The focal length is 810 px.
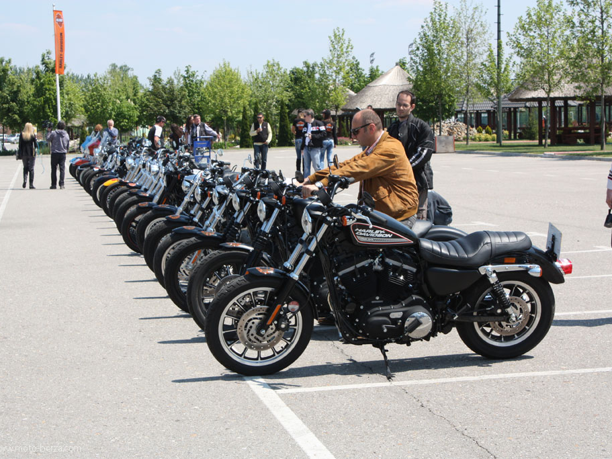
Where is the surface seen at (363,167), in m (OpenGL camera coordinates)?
(0.42, 0.45, -5.81)

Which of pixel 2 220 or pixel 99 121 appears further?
pixel 99 121

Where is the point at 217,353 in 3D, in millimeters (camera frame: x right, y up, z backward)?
(-572, -801, -5196)

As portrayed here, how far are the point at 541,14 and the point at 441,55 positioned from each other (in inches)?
454

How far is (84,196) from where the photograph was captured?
19.7 meters

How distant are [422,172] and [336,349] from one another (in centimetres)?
252

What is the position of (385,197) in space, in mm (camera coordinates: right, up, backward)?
(598, 238, -6099)

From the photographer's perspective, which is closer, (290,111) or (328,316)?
(328,316)

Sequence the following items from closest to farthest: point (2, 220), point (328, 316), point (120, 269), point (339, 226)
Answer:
point (339, 226) → point (328, 316) → point (120, 269) → point (2, 220)

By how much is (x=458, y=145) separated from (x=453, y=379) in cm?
4599

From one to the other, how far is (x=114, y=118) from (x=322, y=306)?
7577 cm

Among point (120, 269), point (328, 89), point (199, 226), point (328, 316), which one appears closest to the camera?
point (328, 316)

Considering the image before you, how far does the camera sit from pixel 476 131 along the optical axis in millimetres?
61779

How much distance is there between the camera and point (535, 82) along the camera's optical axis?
131 feet

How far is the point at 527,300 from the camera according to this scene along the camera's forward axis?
553 cm

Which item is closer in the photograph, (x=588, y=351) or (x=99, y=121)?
(x=588, y=351)

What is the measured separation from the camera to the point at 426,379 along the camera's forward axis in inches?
206

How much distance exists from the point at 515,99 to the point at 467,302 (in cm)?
4315

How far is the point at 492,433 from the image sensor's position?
4.28 m

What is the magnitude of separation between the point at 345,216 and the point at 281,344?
1.03 m

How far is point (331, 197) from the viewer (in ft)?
17.0

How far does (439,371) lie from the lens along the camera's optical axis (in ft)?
17.7

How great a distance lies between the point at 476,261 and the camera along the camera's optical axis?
5.33 metres
